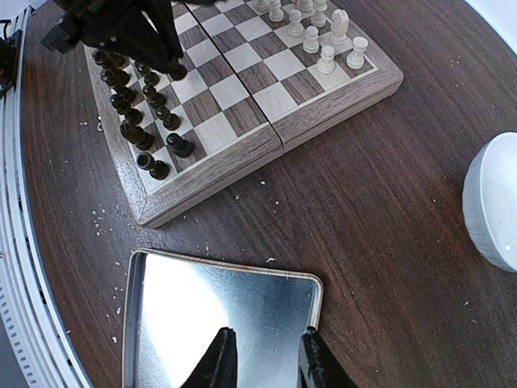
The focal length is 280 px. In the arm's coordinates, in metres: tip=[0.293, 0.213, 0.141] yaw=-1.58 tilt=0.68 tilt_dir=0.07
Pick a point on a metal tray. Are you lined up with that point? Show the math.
Metal tray: pixel (182, 298)
Where the gripper would land if it went straight down: (277, 298)
Gap right in the picture ≈ -0.084 m
Gap up in the picture ≈ -0.003 m
Picture right, in the arm's axes = (cos(yaw), sin(yaw)) = (cos(-1.58), sin(-1.58)) = (-0.009, -1.000)
Picture up, in the arm's axes = (-sin(yaw), cos(yaw)) = (1.000, -0.009)
Move = gap right * picture right + gap up * picture up = -0.084 * (-0.009, -1.000) + (-0.003) * (1.000, -0.009) = (-0.002, 0.084) m
New position = tip + move = (0.293, 0.213) + (-0.002, 0.084) = (0.291, 0.297) m
Length of the move = sqrt((-0.002)^2 + 0.084^2) = 0.084 m
Lined up (within 0.02 m)? 0.084 >= 0.02, so no
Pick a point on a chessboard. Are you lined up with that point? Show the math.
Chessboard: pixel (254, 97)
Where the gripper would land if it went straight down: (277, 298)
Gap right in the picture ≈ -0.015 m
Gap up in the picture ≈ 0.170 m
Picture right, in the arm's axes = (cos(yaw), sin(yaw)) = (cos(-1.58), sin(-1.58)) = (-0.009, -1.000)
Picture up, in the arm's axes = (-sin(yaw), cos(yaw)) = (1.000, -0.009)
Move = gap right * picture right + gap up * picture up = -0.015 * (-0.009, -1.000) + 0.170 * (1.000, -0.009) = (0.170, 0.013) m
New position = tip + move = (0.293, 0.213) + (0.170, 0.013) = (0.463, 0.226) m
Length of the move = sqrt(0.170^2 + 0.013^2) = 0.170 m
Lined up (within 0.02 m)? 0.170 >= 0.02, so no
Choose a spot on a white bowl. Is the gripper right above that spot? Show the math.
White bowl: pixel (490, 181)
Where the gripper would land if it went straight down: (277, 298)
Gap right in the picture ≈ 0.202 m
Gap up in the picture ≈ 0.084 m
Picture right, in the arm's axes = (cos(yaw), sin(yaw)) = (cos(-1.58), sin(-1.58)) = (-0.009, -1.000)
Picture up, in the arm's axes = (-sin(yaw), cos(yaw)) = (1.000, -0.009)
Move = gap right * picture right + gap up * picture up = 0.202 * (-0.009, -1.000) + 0.084 * (1.000, -0.009) = (0.082, -0.203) m
New position = tip + move = (0.293, 0.213) + (0.082, -0.203) = (0.375, 0.010) m
Length of the move = sqrt(0.082^2 + (-0.203)^2) = 0.219 m
Lined up (within 0.02 m)? 0.219 >= 0.02, so no
